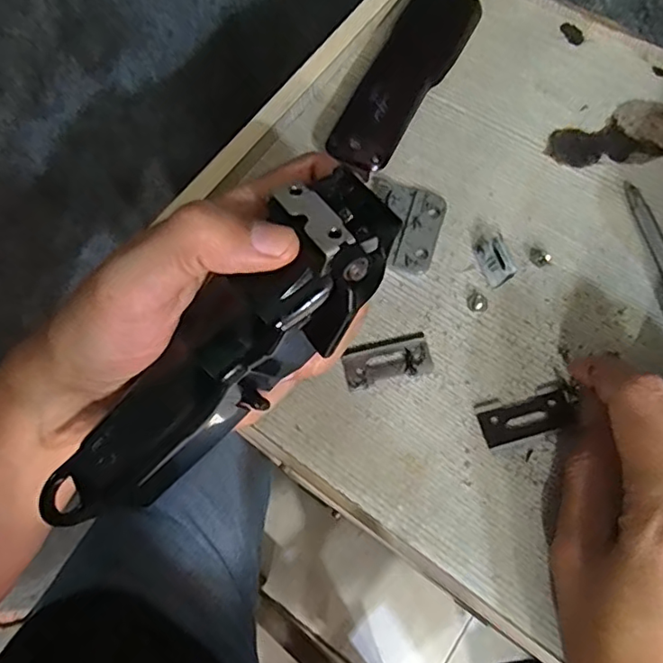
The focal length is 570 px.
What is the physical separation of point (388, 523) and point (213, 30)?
0.524 m

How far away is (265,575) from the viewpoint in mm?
1062

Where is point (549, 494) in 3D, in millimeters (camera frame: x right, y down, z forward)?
(91, 68, 239)

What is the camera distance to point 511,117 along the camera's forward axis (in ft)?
1.009

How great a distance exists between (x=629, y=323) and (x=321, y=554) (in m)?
0.907

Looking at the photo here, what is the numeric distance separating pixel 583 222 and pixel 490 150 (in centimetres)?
6.2

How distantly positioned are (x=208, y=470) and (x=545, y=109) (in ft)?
1.564

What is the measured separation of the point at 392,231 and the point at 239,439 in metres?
0.506

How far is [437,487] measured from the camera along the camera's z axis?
246 millimetres

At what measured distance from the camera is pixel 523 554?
233mm

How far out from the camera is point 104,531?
56.5 centimetres

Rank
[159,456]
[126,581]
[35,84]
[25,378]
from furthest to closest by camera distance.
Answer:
[126,581], [35,84], [25,378], [159,456]

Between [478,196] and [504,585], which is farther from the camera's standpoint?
[478,196]

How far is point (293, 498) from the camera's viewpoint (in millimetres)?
1095

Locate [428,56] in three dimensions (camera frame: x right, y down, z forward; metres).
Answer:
(0.055, -0.155, 0.317)

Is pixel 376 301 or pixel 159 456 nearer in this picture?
pixel 159 456

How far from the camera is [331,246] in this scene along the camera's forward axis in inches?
7.32

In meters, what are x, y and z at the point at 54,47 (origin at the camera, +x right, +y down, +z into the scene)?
(-0.212, -0.218, 0.438)

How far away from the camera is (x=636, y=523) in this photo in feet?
0.587

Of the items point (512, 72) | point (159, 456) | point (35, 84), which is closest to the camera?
point (159, 456)

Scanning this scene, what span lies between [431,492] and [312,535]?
2.884ft

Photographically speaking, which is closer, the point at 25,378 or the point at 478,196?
the point at 25,378

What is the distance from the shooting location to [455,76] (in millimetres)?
317
